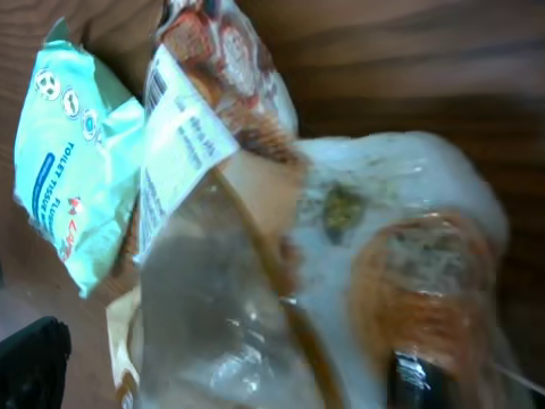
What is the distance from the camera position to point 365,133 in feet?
0.338

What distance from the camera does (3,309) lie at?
16.39 inches

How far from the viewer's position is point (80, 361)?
292 millimetres

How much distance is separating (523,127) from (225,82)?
0.071 m

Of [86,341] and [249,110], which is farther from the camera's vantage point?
[86,341]

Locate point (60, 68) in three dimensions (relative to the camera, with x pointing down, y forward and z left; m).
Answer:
(-0.056, 0.142, 0.087)

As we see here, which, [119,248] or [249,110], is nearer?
[249,110]

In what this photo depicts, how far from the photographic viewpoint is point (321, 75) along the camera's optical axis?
0.348 ft

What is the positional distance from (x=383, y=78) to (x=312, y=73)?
0.021m

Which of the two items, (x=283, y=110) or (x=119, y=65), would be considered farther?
(x=119, y=65)

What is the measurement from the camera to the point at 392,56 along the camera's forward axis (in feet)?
0.309

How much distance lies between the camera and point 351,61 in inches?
3.95

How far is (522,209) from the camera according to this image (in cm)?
8.7

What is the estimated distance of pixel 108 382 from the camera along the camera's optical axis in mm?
263

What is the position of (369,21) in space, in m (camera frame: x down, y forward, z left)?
(-0.047, 0.095, -0.024)

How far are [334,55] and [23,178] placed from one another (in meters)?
0.164

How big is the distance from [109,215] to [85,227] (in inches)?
0.55

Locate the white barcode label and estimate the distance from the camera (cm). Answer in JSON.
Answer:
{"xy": [181, 130], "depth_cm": 9.5}
